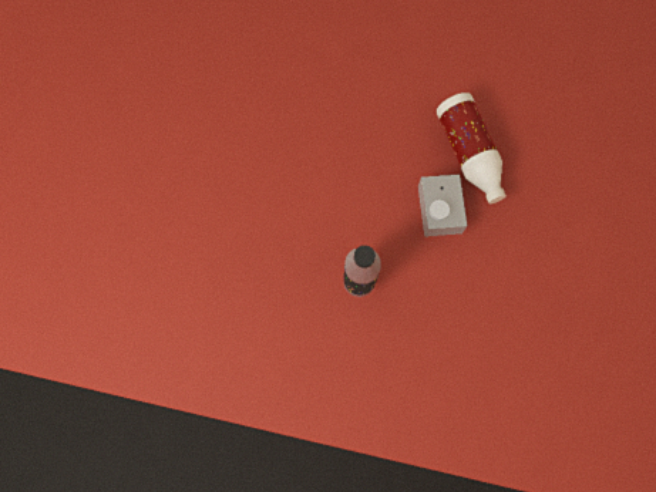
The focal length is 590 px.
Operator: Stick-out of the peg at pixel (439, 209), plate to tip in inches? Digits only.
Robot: 0.3
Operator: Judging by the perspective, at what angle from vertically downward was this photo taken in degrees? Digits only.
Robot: 17
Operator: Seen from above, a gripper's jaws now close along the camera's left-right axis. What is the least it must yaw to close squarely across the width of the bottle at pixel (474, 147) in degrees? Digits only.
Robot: 19
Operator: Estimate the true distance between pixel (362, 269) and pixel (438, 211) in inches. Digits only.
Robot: 7.7
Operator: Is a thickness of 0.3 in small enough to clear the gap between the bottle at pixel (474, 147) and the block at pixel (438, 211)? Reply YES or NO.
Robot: YES
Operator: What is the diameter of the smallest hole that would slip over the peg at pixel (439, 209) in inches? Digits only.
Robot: 1.3
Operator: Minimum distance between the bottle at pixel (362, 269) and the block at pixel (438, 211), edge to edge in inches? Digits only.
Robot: 4.3
